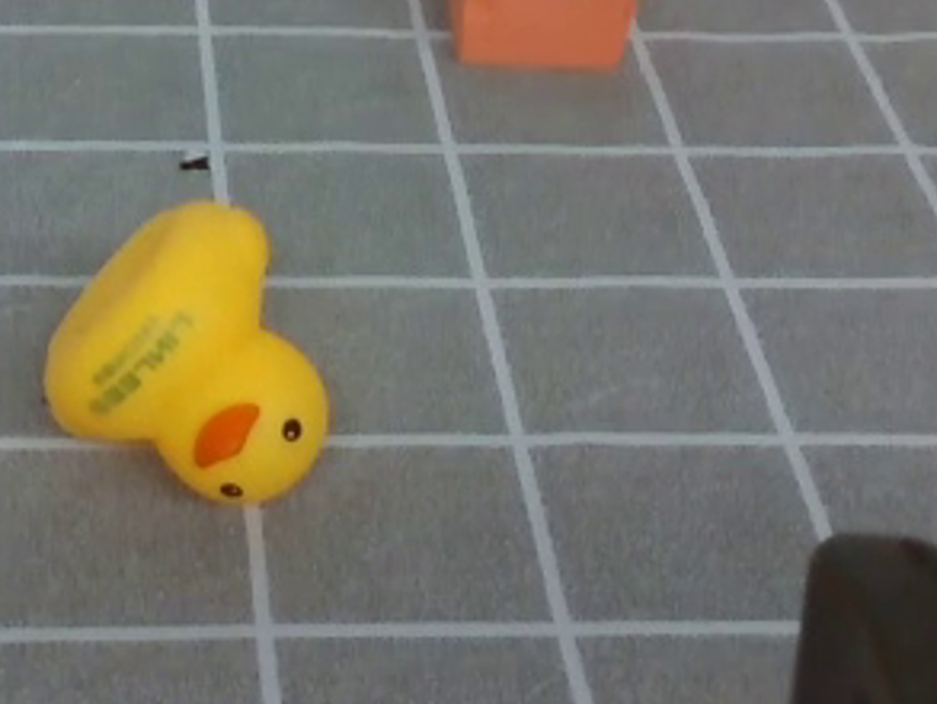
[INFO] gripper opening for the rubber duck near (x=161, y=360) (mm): 47
